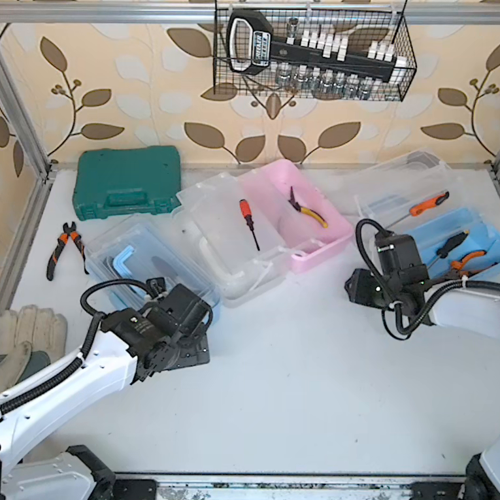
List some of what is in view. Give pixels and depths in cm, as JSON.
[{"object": "black socket wrench set", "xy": [307, 65], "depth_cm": 88.2}, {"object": "green plastic tool case", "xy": [112, 182], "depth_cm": 115.8}]
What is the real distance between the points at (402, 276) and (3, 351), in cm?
74.4
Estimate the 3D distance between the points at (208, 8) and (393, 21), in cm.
35.8
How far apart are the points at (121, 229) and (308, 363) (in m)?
0.450
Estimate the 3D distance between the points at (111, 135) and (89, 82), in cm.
15.1
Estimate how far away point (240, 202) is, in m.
0.992
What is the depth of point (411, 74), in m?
0.848
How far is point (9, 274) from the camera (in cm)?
108.7
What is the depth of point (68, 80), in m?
1.074
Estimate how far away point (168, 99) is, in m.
1.103
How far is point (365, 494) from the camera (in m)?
0.767
